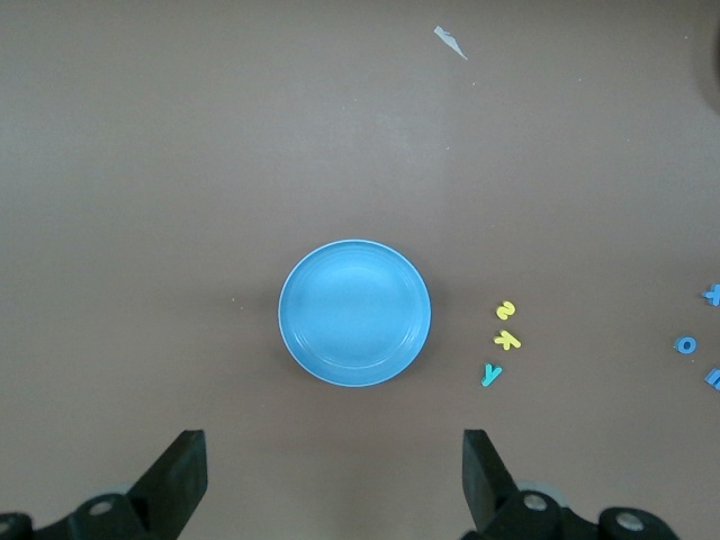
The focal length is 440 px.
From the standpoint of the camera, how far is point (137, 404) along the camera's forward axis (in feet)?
2.00

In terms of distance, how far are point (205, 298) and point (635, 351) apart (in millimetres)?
600

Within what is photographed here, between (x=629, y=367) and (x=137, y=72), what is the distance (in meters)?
0.76

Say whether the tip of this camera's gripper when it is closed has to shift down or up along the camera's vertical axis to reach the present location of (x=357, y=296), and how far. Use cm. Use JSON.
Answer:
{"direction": "up", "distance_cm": 3.4}

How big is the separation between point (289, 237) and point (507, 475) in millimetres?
488

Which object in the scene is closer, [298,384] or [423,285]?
[423,285]

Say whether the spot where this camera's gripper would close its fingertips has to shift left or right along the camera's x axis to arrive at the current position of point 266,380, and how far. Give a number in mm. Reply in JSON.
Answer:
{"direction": "left", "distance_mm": 125}

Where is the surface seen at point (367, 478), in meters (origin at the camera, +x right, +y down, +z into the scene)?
(0.006, 0.297, 0.632)

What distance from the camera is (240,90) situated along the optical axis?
545 mm

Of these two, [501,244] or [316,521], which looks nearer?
[501,244]

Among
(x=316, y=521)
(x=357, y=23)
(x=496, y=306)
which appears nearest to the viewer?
(x=357, y=23)

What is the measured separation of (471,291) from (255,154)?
0.34 metres

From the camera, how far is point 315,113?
0.55 meters

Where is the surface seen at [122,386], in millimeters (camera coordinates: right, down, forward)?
(-338, 156, 605)

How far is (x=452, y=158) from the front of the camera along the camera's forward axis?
562 mm

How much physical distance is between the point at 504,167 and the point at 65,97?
564mm

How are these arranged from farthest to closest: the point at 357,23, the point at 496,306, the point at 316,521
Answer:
the point at 316,521 → the point at 496,306 → the point at 357,23

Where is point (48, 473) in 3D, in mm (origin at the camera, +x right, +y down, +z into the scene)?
(-454, 286, 625)

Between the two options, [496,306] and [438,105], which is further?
[496,306]

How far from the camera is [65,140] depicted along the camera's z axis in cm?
55.2

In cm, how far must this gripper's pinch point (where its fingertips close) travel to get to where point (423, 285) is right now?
40.7

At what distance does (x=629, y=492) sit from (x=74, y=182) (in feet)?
2.92

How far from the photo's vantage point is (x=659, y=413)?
62.2cm

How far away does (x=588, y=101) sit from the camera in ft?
1.81

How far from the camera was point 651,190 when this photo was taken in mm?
572

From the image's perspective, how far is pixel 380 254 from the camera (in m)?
0.57

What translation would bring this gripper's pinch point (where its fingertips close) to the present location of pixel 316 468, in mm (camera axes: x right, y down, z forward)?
(-57, 218, 464)
